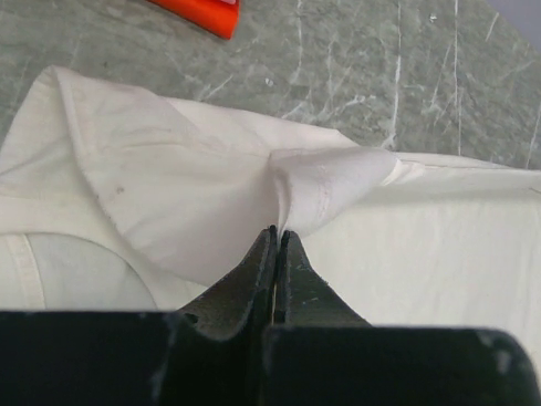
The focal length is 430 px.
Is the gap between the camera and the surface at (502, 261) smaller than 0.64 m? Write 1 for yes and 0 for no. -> 1
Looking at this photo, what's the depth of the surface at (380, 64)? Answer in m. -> About 0.431 m.
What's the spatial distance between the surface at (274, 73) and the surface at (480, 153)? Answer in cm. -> approx 29.5 cm
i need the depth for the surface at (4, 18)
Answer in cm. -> That's 26.6 cm.
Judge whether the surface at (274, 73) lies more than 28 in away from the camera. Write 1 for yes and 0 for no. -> 0
